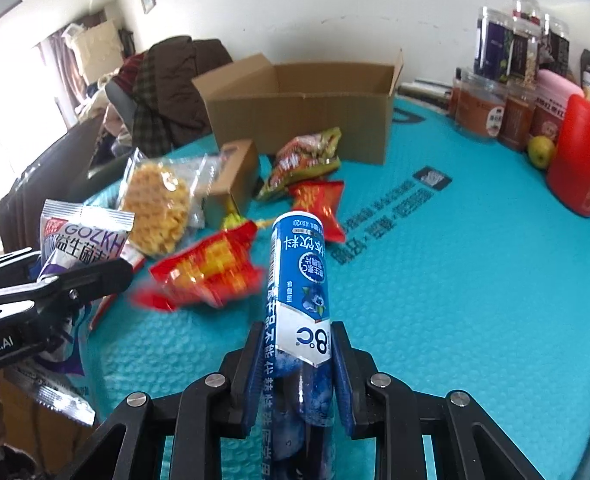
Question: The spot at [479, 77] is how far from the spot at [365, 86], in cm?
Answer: Around 21.3 cm.

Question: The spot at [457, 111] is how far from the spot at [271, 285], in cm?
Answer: Around 42.7 cm.

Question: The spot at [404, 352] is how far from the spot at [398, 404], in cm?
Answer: Around 9.8 cm.

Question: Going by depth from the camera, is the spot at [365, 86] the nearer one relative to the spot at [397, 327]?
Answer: No.

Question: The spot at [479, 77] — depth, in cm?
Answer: Around 26.3 cm.

